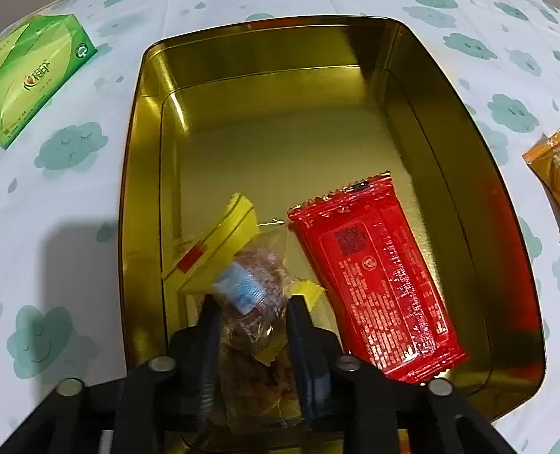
| the spot at pixel 30,389 depth from viewpoint | 0.130 m. |
| the spot at pixel 378,166 depth from viewpoint | 0.181 m. |
| the spot at pixel 12,354 depth from viewpoint | 0.137 m. |
| the spot at pixel 123,359 depth from viewpoint | 0.142 m. |
| the spot at pixel 32,184 depth from viewpoint | 0.182 m. |
| the spot at pixel 418,363 depth from viewpoint | 0.128 m. |
